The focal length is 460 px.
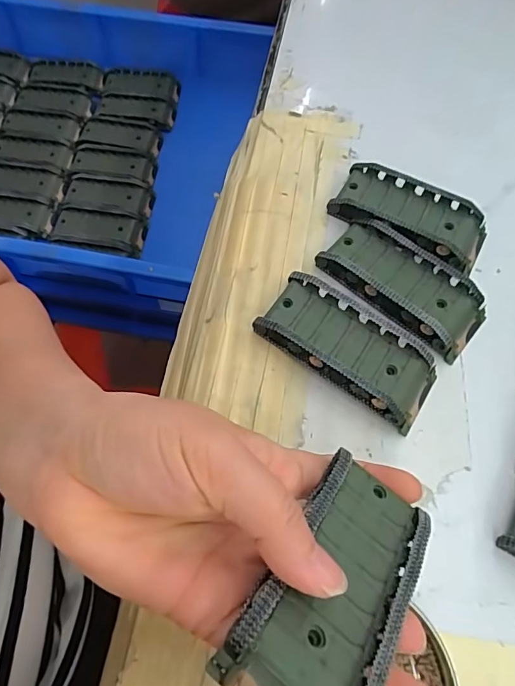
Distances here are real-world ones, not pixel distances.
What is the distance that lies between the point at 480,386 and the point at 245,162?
0.703 ft

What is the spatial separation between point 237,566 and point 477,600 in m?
0.129

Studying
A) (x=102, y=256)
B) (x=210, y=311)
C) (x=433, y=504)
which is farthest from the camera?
(x=102, y=256)

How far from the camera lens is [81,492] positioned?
0.153 m

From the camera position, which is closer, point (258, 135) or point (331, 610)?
point (331, 610)

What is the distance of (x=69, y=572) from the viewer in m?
0.320

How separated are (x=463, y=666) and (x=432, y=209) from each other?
24.6 cm

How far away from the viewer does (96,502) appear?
0.502 feet

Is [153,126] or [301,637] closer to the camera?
[301,637]

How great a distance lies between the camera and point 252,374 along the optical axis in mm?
249

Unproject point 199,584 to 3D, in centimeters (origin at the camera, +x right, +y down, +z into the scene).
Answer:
(-2.0, 8.1, 15.5)

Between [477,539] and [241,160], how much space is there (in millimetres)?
275

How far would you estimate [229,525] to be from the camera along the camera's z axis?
0.171 meters

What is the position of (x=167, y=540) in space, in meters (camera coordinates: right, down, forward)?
(-0.032, 0.067, 0.158)

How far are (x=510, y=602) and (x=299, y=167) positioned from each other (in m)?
0.274

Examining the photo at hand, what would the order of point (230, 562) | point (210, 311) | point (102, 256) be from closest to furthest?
point (230, 562) → point (210, 311) → point (102, 256)

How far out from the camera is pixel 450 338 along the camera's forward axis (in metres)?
0.267

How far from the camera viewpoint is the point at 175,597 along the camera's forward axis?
152 mm

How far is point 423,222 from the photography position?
0.299 meters

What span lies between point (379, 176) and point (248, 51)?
13.66 inches

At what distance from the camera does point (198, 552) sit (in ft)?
0.528

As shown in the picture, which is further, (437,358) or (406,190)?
(406,190)

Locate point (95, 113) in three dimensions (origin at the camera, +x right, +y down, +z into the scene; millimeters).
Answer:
(-204, -288, 547)
